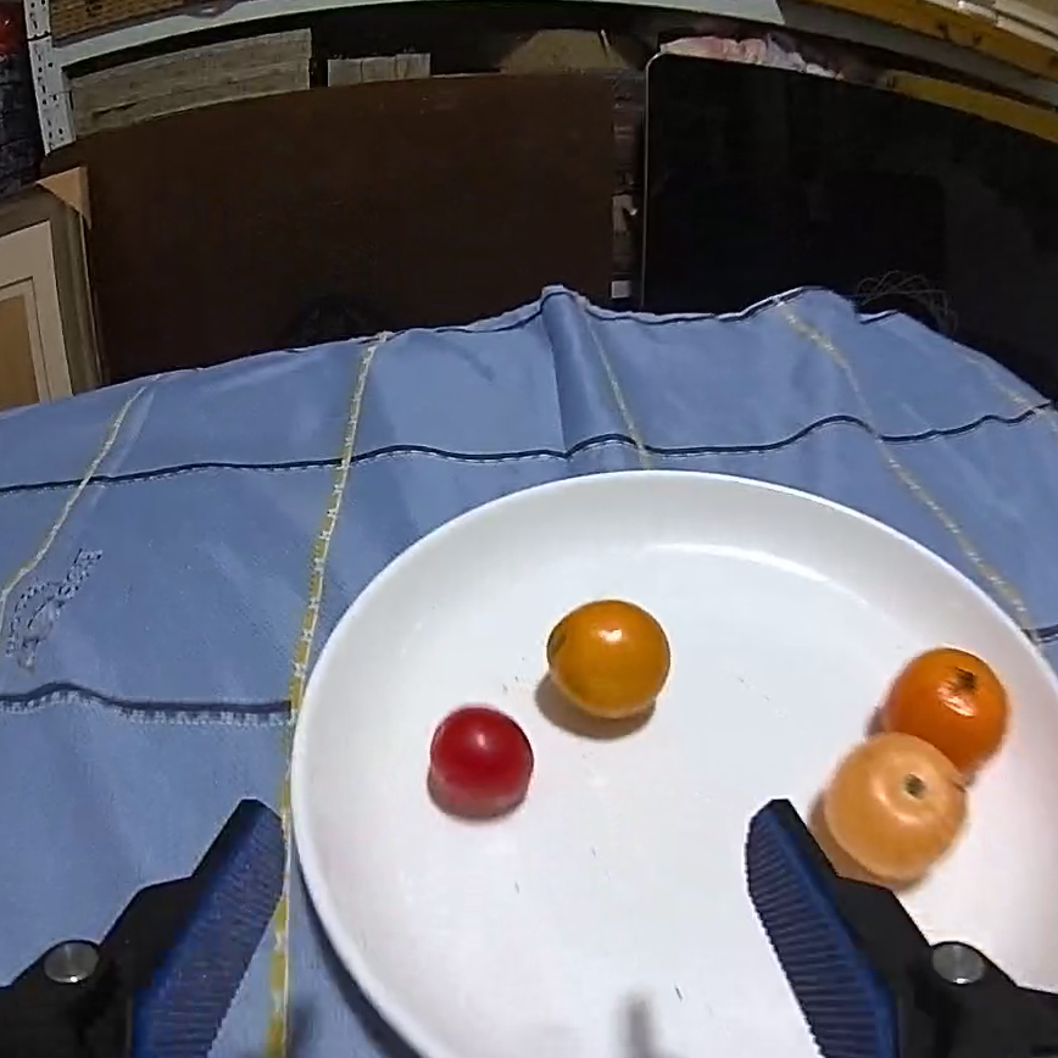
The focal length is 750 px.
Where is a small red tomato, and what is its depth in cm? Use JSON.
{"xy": [478, 759], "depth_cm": 20.5}
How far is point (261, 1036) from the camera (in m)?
0.173
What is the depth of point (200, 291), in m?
1.011
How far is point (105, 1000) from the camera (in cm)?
6.7
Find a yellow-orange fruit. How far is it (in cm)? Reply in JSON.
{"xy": [608, 655], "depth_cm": 22.5}
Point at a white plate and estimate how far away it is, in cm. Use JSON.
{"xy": [647, 987], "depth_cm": 18.0}
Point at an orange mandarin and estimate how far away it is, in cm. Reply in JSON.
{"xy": [947, 707], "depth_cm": 20.3}
